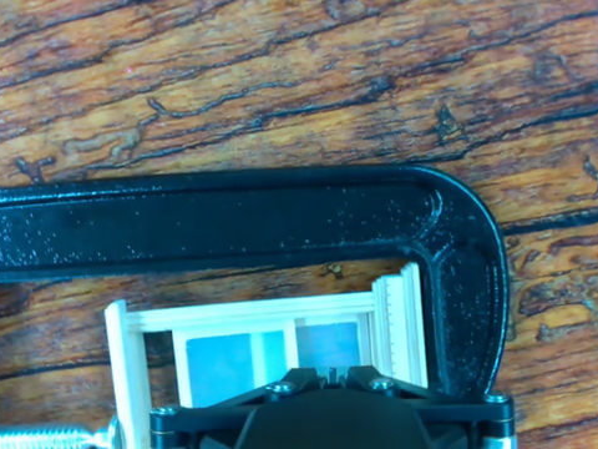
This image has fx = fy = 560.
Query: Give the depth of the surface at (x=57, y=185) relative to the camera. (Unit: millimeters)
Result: around 271 mm
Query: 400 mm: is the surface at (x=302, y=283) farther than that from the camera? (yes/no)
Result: no
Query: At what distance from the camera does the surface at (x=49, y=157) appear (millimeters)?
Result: around 283 mm
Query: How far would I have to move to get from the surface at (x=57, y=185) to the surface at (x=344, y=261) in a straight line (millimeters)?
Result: around 138 mm
